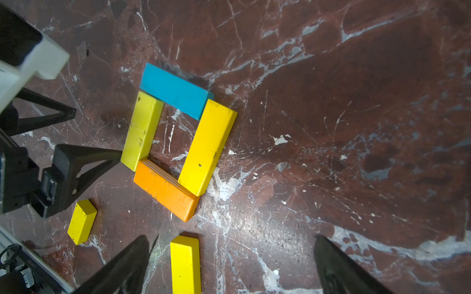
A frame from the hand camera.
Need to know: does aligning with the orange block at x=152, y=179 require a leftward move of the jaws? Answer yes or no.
Yes.

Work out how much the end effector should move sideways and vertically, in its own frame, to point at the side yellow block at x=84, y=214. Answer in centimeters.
Left: 22.0 centimeters and down: 10.7 centimeters.

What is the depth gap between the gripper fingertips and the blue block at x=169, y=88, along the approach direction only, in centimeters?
12.6 centimeters.

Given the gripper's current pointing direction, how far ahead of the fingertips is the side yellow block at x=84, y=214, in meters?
0.116 meters.

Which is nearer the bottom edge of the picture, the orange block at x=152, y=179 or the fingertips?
The fingertips.

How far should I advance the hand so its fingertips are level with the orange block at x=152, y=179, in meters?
0.097 meters.

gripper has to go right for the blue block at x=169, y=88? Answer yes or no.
No.

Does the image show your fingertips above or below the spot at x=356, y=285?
Above.

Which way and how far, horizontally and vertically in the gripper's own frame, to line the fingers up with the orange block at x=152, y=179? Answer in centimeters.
Left: 9.2 centimeters and down: 3.1 centimeters.

